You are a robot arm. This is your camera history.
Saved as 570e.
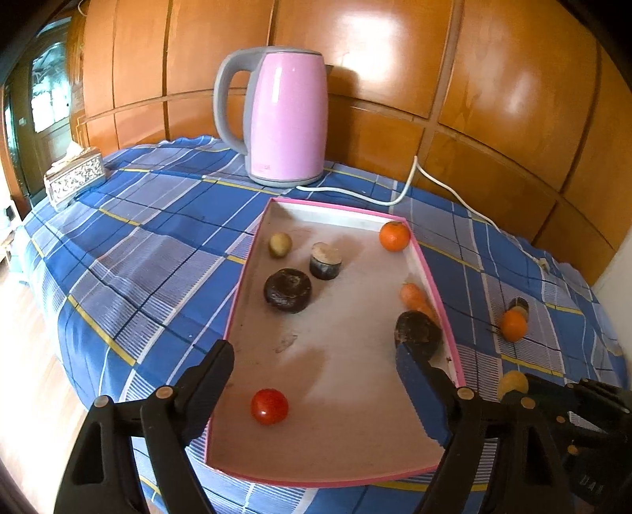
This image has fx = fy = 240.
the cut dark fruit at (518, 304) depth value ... 0.239 meters
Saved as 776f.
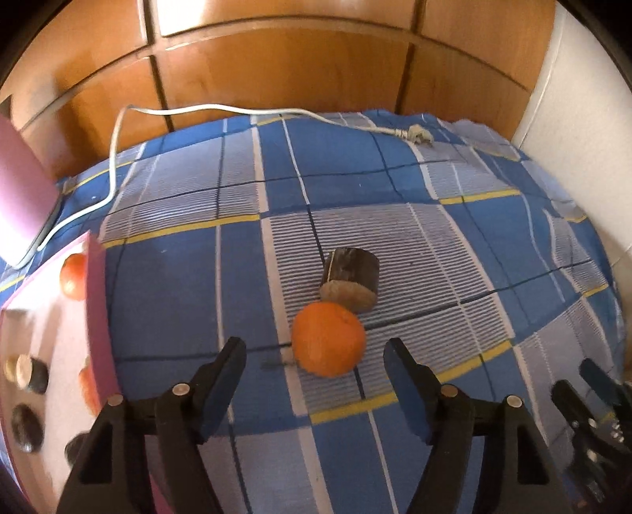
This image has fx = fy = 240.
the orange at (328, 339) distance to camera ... 0.112 meters
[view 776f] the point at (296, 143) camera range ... 0.242 meters
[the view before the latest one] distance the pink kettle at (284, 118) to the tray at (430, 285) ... 0.305 meters
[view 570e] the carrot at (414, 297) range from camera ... 0.227 meters
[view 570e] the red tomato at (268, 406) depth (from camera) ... 0.137 meters
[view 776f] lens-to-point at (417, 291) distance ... 0.164 meters
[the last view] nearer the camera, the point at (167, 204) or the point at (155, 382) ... the point at (155, 382)
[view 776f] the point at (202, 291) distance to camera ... 0.155 meters
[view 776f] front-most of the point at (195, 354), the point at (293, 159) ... the point at (195, 354)
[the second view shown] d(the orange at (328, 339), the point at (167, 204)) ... 0.196 meters
